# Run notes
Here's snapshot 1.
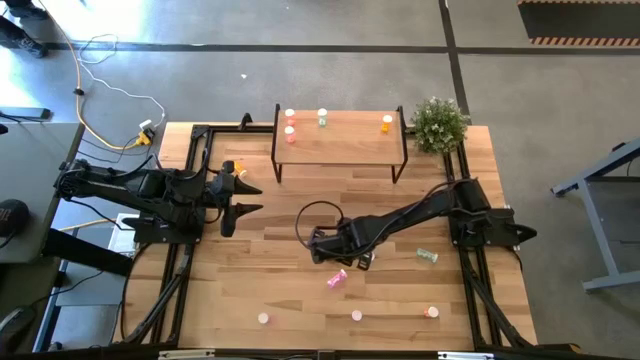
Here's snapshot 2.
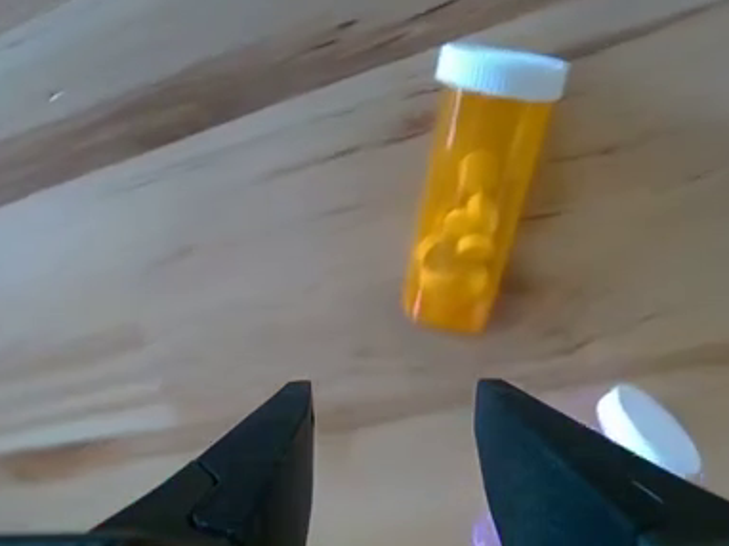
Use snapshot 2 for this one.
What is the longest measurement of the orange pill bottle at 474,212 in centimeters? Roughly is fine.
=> Physically, the orange pill bottle at 474,212 is about 7 centimetres in length.
